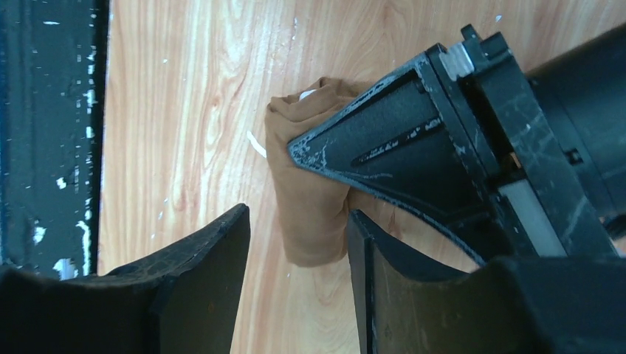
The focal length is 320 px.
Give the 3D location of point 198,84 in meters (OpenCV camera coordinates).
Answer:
(-0.071, -0.058, 0.202)

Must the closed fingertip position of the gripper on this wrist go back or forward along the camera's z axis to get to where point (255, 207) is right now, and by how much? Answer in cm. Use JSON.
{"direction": "forward", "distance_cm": 6.4}

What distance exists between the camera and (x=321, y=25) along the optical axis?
0.631 feet

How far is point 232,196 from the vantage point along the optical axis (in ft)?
0.698

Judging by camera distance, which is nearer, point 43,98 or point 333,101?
point 333,101

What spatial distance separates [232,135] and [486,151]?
151mm

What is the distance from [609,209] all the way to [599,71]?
4.1 centimetres

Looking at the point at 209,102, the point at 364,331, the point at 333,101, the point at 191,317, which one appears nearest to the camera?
the point at 191,317

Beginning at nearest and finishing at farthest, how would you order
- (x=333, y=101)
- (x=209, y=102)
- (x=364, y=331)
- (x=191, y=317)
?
(x=191, y=317) < (x=364, y=331) < (x=333, y=101) < (x=209, y=102)

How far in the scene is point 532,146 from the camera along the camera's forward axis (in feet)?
0.287

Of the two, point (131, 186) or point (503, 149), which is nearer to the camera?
point (503, 149)

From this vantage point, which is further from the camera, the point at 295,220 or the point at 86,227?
the point at 86,227

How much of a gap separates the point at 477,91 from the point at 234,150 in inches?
5.83

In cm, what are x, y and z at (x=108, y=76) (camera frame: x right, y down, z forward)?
(-13.1, -6.5, 20.5)

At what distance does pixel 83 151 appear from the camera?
214mm

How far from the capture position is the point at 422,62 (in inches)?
4.27

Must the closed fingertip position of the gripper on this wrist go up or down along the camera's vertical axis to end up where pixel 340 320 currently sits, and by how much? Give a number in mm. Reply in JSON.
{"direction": "down", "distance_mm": 84}

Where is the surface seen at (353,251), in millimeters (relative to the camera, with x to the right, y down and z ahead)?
(16, 28, 116)

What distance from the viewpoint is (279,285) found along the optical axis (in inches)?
8.70

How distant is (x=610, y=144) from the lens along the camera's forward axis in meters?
0.086

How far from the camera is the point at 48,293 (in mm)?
39

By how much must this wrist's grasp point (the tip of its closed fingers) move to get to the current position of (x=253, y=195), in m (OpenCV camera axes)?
(-0.032, -0.004, 0.063)

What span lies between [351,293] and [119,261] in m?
0.167

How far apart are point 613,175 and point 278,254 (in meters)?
0.176

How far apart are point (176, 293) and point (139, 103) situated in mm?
178

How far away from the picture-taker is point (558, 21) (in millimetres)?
184

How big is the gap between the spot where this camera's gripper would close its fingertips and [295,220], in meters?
0.025
